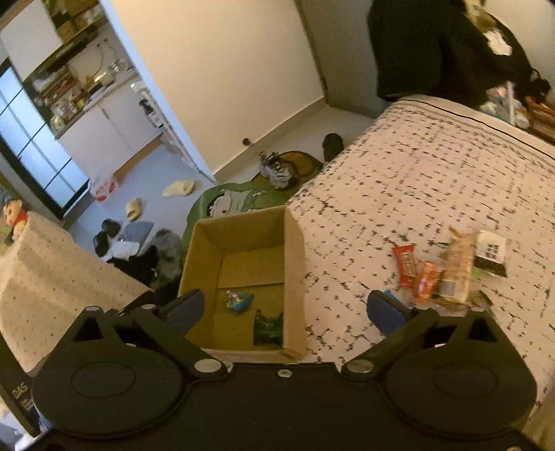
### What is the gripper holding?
Nothing visible

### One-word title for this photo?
Tabletop

### Where along the depth axis is the point at (239, 300), counting from the camera, in inches?
14.8 inches.

### Please identify which of the spot at (83, 327) and the open brown cardboard box at (295, 243) is nearest the camera.
The spot at (83, 327).

### Could you estimate how far the orange wrapper at (427, 283) is from the camera, in inches?
11.0 inches.

### Let me check the distance from the red rectangular candy bar at (407, 265) to the spot at (198, 122). Measure in inches.
46.8 inches.

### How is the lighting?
Bright and fairly even

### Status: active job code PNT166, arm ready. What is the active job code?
The active job code is PNT166.

